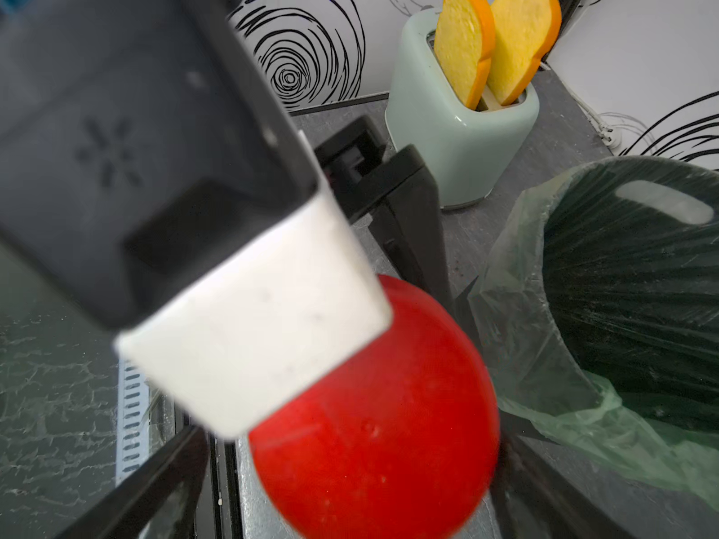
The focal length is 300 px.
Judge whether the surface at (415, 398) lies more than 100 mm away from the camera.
No.

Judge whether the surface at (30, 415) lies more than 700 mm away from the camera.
No.

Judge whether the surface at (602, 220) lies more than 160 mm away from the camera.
Yes.

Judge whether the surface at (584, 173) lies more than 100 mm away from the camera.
Yes.

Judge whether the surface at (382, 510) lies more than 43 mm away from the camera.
Yes.

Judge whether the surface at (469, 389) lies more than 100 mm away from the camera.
No.

